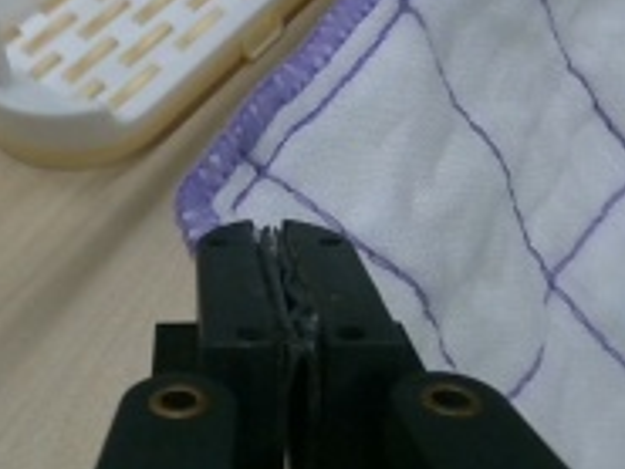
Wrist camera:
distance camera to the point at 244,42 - 9.2 in
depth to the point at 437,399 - 2.9 in
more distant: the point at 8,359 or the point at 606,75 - The point at 606,75
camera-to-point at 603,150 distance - 8.6 in
